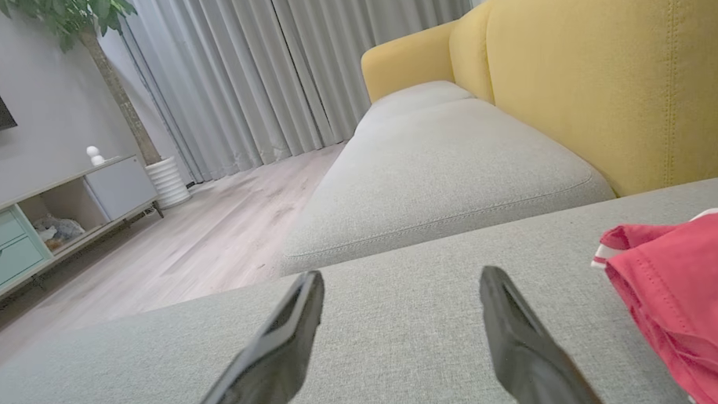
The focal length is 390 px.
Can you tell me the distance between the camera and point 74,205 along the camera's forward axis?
2533 millimetres

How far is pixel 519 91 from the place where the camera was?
1092mm

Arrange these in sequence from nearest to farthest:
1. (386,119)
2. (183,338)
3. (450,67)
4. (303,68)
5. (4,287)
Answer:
(183,338) < (386,119) < (4,287) < (450,67) < (303,68)

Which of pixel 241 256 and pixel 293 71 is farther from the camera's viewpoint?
pixel 293 71

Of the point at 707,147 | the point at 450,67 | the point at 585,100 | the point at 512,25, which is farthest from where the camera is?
the point at 450,67

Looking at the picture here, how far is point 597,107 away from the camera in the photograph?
1.969 ft

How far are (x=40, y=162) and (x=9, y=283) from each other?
979 mm

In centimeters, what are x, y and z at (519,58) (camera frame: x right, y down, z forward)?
(42.8, -38.1, 104.4)

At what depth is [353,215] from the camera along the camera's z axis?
2.152 ft

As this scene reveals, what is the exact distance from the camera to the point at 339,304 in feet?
1.144

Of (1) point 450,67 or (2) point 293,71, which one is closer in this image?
(1) point 450,67

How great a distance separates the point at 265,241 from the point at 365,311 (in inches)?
60.42

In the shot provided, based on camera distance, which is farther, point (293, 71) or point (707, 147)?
point (293, 71)

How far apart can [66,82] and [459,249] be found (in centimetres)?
345.4

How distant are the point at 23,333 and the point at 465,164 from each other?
199.6 cm

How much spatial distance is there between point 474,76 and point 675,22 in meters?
1.331

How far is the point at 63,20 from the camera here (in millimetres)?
2859

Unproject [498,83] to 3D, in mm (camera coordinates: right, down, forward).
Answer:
(485, -408, 1356)

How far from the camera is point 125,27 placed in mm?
3679

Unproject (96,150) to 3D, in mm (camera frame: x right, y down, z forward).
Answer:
(-1783, -343, 2849)

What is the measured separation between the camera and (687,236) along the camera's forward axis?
7.00 inches

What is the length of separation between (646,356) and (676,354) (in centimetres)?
4.5

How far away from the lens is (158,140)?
3.743m
